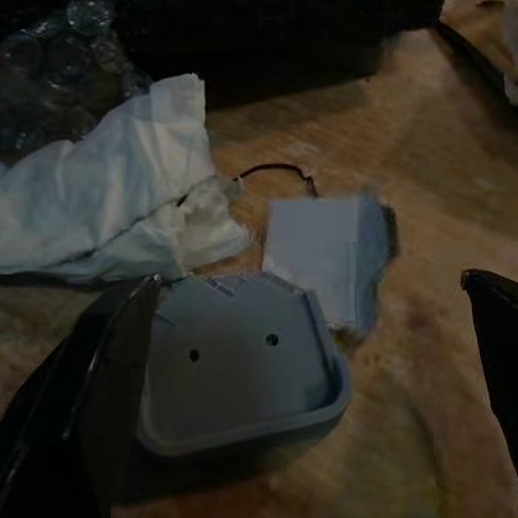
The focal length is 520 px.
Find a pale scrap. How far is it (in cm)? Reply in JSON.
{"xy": [323, 251], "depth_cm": 13.6}
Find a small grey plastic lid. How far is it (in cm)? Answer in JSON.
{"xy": [236, 363], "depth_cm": 10.5}
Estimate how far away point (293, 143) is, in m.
0.183
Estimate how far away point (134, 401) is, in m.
0.085
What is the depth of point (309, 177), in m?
0.171
